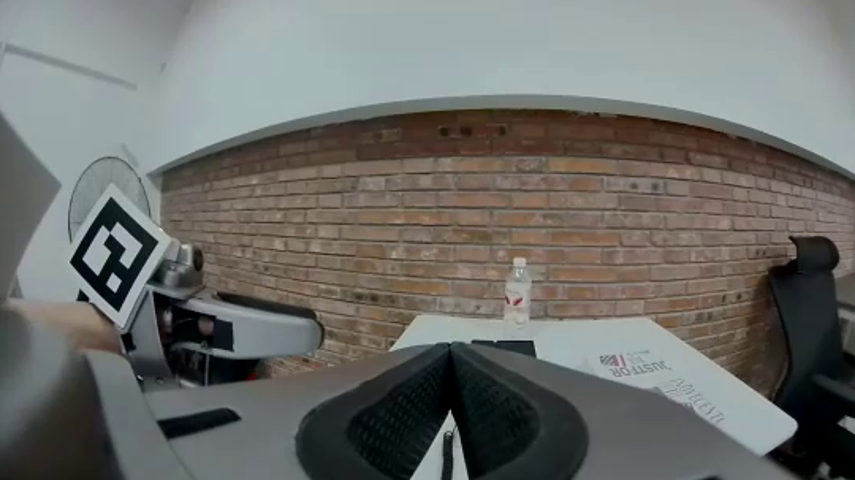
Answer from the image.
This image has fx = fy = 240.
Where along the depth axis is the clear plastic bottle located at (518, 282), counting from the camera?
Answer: 59.8 centimetres
